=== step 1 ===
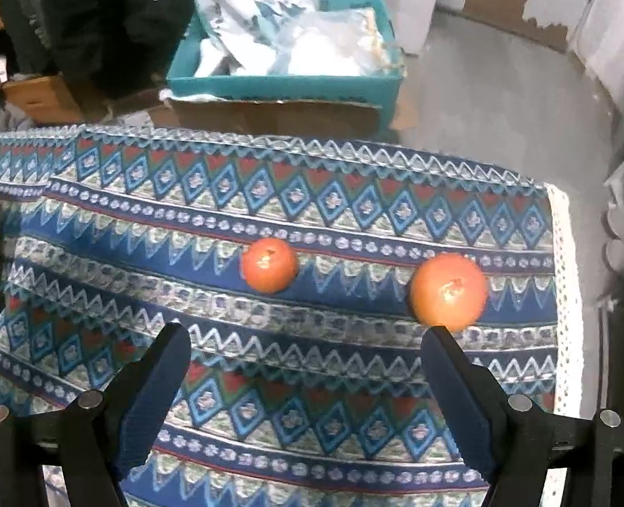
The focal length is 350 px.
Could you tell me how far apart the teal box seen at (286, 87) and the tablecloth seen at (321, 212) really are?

Around 0.230 m, point to point.

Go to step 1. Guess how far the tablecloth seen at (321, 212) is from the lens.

It's 0.337 m away.

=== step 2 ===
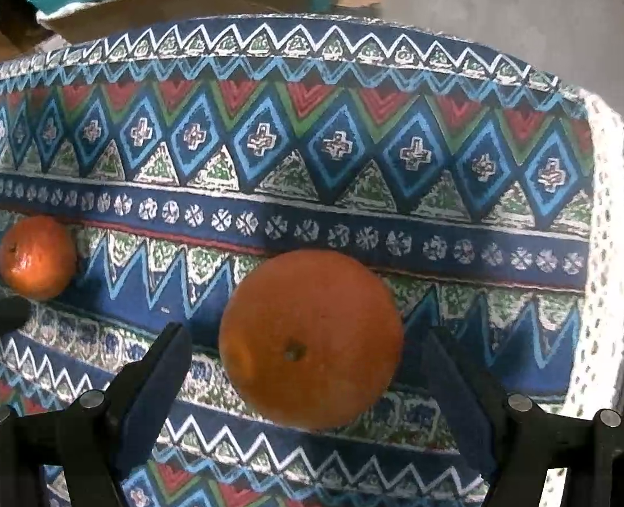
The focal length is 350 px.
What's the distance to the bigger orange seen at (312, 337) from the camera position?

The depth is 0.102 m.

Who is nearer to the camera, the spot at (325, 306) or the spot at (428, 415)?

The spot at (325, 306).

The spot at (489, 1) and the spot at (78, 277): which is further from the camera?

The spot at (489, 1) sits farther back.

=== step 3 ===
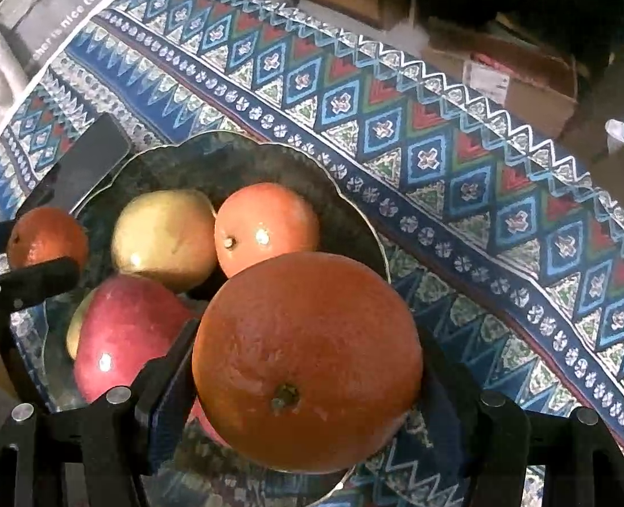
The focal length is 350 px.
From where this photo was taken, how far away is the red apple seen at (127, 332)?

I'd say 0.129 m.

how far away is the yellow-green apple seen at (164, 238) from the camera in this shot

The depth is 0.180 m.

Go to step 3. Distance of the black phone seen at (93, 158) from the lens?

Estimated at 0.273 m.

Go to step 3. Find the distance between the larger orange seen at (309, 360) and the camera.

About 0.075 m from the camera.

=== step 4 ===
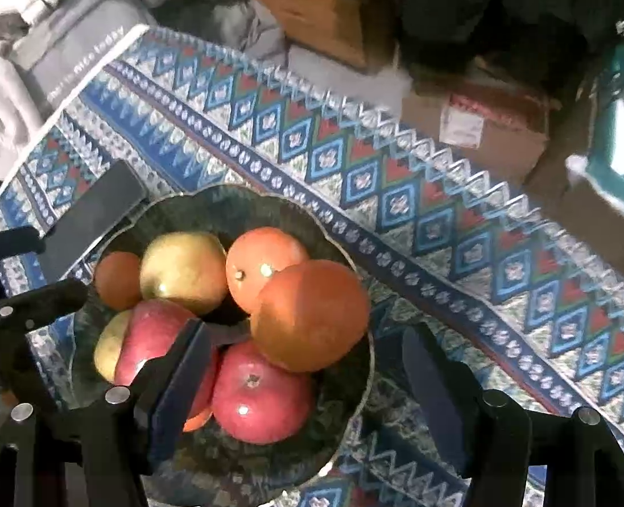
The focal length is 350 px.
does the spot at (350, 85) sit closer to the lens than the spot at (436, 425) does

No

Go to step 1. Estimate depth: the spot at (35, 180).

Depth: 0.353 m.

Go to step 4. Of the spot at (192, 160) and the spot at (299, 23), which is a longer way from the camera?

The spot at (299, 23).

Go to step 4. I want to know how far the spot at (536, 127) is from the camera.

0.479 m.

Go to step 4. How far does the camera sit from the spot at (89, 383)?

0.234 m, roughly.

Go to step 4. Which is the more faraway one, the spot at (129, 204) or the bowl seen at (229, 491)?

It's the spot at (129, 204).

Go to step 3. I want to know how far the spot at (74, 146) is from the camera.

It's 0.282 m away.

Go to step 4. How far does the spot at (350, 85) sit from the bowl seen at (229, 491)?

I'd say 0.799 m.

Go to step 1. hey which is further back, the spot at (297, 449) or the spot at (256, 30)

Probably the spot at (256, 30).

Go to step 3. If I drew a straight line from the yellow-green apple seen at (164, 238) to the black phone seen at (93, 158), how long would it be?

My estimate is 0.174 m.

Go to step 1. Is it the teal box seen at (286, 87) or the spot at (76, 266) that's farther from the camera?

My answer is the teal box seen at (286, 87).

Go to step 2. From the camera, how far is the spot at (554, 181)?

Maybe 0.135 m.

